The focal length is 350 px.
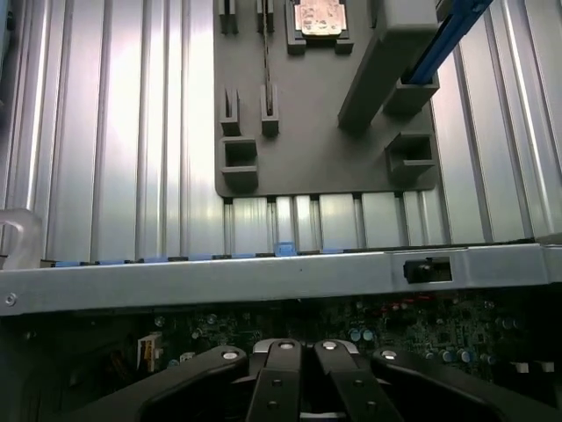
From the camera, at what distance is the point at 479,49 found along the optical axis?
14.30 inches

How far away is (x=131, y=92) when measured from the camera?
1.130ft

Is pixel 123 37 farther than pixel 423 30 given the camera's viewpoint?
Yes

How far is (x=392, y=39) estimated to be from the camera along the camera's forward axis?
8.13 inches

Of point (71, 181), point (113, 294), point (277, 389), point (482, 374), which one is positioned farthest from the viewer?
point (71, 181)

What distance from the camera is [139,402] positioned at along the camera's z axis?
0.258 ft

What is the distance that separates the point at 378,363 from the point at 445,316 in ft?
0.71

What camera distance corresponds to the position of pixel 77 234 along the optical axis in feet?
1.03

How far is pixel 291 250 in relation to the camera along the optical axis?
0.18 meters

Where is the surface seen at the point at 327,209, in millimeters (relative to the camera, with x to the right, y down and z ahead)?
(44, -5, 325)

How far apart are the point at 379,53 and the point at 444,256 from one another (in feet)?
0.48

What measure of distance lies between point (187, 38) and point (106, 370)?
319 millimetres

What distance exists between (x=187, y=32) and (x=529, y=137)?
366 millimetres

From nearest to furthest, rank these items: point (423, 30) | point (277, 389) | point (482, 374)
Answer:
1. point (277, 389)
2. point (423, 30)
3. point (482, 374)

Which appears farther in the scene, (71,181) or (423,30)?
(71,181)

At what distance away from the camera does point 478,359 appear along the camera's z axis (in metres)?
0.28

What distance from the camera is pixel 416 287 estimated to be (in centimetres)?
14.2

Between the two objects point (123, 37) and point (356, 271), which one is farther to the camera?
point (123, 37)

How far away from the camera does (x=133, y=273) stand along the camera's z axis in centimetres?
13.9

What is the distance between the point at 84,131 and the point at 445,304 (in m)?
0.37

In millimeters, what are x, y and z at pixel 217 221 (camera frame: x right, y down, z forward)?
(-58, 5, 321)

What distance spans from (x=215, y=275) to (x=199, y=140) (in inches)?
8.91

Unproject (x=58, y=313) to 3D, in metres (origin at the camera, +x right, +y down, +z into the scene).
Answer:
(-0.090, 0.040, 0.139)
